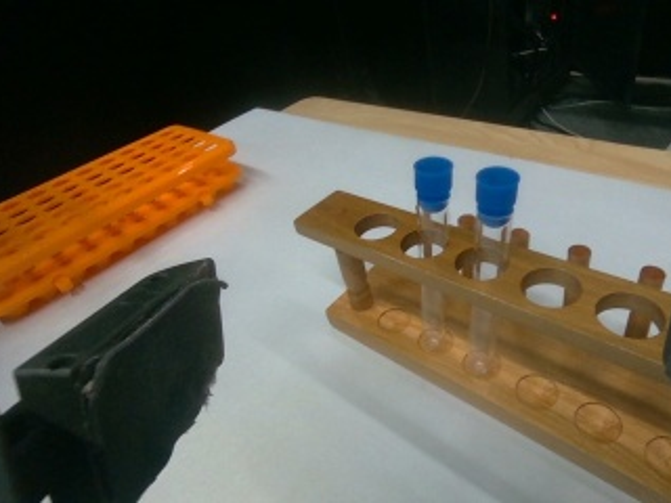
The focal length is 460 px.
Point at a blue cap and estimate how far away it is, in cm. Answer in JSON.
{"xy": [430, 166], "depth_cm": 18.4}
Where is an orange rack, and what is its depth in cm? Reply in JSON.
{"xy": [49, 235], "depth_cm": 35.4}
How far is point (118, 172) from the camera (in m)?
0.430
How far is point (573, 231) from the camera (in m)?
0.331
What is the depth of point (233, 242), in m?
0.393
